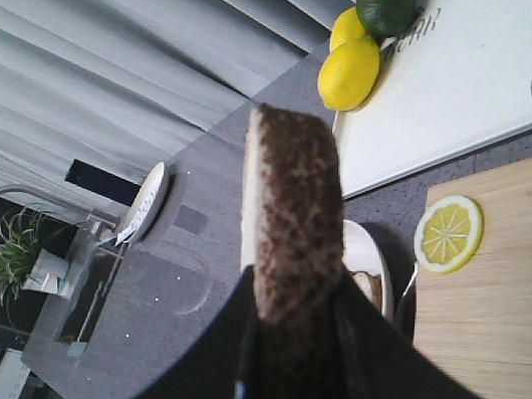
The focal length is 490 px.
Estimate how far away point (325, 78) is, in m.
0.561
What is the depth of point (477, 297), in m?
0.306
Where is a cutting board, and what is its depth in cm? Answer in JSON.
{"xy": [516, 325], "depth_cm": 27.9}
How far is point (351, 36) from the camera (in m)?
0.579
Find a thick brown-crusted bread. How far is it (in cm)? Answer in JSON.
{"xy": [293, 205], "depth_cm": 8.8}
